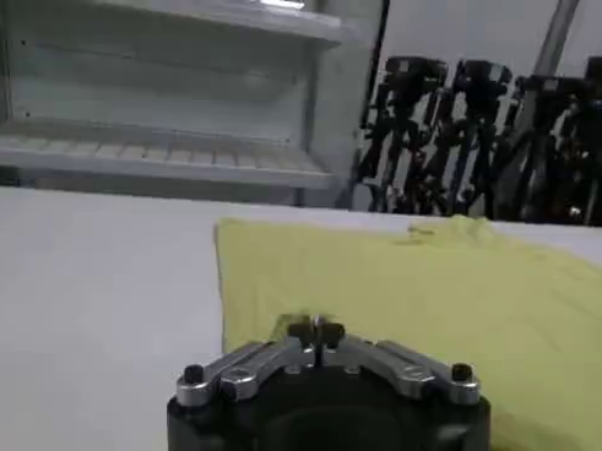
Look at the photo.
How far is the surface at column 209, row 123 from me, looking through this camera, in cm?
129.4

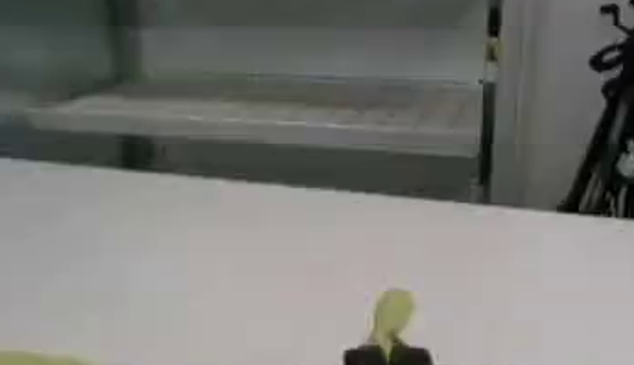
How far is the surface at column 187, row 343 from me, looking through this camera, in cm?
35.0

